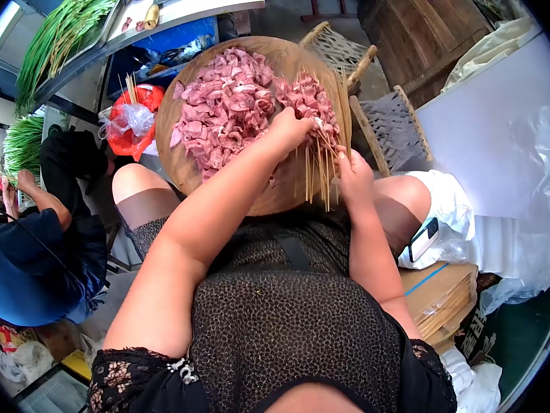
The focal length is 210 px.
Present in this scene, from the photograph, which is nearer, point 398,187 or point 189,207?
point 189,207

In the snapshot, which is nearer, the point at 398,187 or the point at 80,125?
the point at 398,187

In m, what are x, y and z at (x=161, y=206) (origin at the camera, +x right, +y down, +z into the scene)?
(-0.226, 0.002, 0.378)

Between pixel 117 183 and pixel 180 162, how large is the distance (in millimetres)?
161

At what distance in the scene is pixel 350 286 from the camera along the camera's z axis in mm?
244

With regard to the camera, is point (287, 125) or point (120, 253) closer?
point (287, 125)

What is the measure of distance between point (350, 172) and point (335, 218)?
13.2 centimetres

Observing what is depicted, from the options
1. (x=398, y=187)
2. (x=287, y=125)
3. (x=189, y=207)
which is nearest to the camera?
(x=189, y=207)

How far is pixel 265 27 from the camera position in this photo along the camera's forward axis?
0.775m

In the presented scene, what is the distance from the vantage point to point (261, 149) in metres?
0.295

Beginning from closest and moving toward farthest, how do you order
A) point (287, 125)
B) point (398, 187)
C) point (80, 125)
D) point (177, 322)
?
1. point (177, 322)
2. point (287, 125)
3. point (398, 187)
4. point (80, 125)

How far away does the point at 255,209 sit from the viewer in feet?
1.461

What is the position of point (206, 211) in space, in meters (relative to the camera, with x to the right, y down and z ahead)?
(-0.085, 0.007, 0.252)

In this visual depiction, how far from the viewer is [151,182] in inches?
14.73

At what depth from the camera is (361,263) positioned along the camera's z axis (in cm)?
34.4

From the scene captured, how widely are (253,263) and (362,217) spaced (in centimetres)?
20.0

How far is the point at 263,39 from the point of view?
1.410 feet

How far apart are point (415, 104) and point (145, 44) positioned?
1.275m

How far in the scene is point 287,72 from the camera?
0.442 metres

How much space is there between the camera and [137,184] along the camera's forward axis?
34.9cm

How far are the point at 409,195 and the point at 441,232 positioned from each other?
430 millimetres

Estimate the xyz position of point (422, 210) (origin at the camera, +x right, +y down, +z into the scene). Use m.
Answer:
(0.294, 0.010, 0.347)

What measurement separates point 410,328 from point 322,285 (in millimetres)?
190
